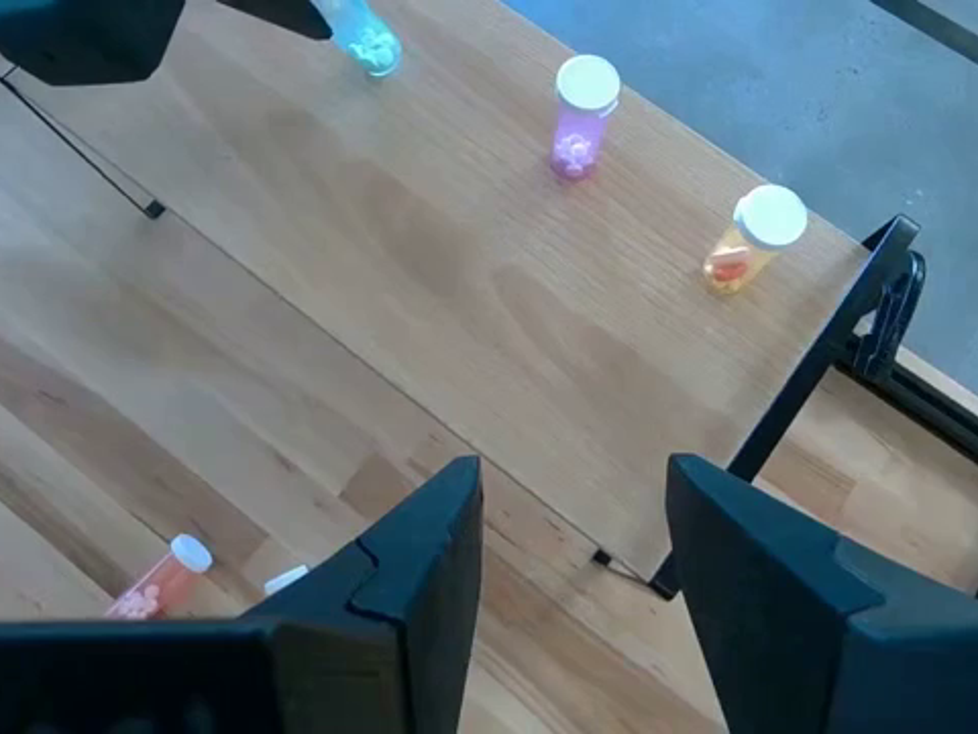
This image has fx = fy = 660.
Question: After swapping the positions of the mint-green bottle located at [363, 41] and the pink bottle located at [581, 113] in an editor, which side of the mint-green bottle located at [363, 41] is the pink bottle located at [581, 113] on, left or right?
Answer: Left

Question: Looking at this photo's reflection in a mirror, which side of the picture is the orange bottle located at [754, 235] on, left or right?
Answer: Left

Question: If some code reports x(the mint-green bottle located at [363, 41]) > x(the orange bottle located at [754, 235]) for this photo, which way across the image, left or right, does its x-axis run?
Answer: Left

